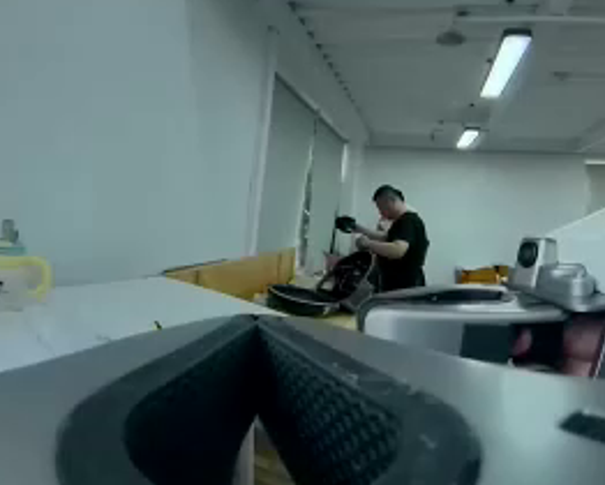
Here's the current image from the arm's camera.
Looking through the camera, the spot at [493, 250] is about 5.905 metres away.
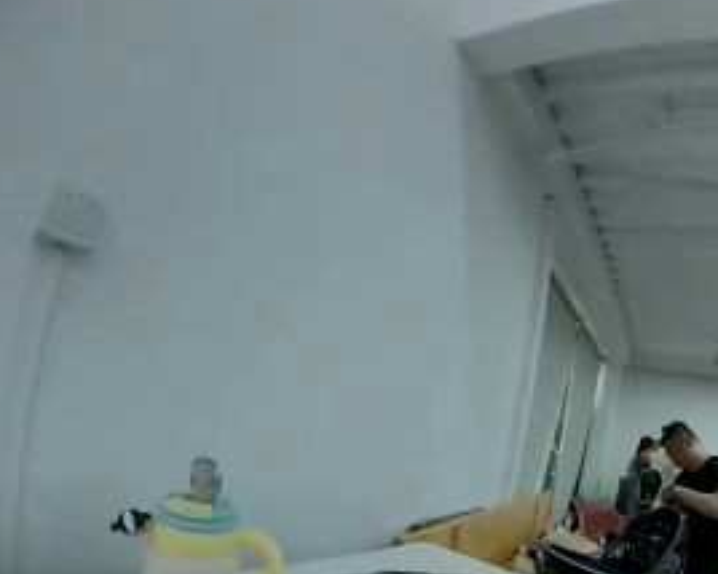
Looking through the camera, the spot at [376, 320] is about 1.068 metres away.
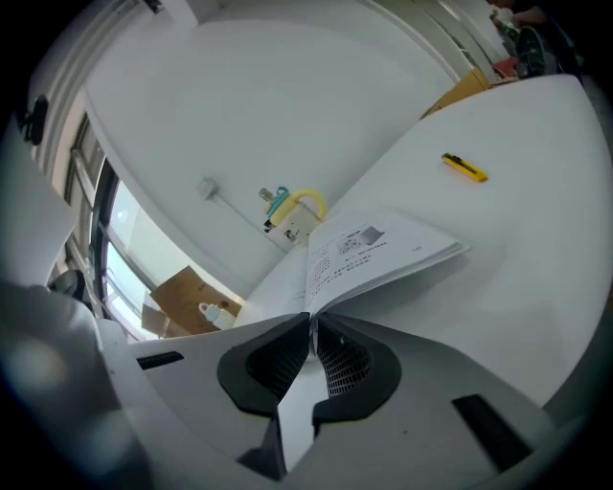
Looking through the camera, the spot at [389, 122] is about 0.573 metres away.
